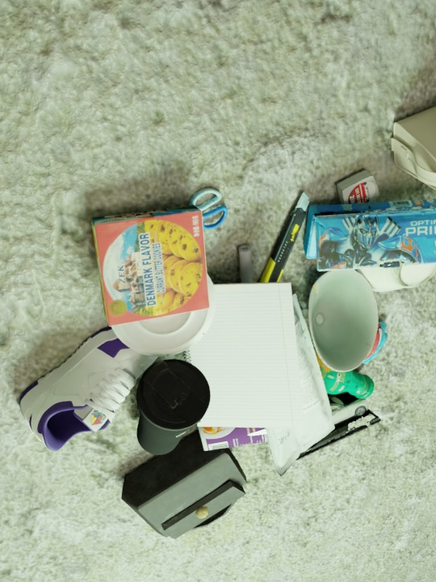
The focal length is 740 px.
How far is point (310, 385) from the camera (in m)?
1.175
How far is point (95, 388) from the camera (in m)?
1.037
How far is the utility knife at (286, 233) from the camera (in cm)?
113.4
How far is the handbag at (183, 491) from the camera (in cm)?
135.0
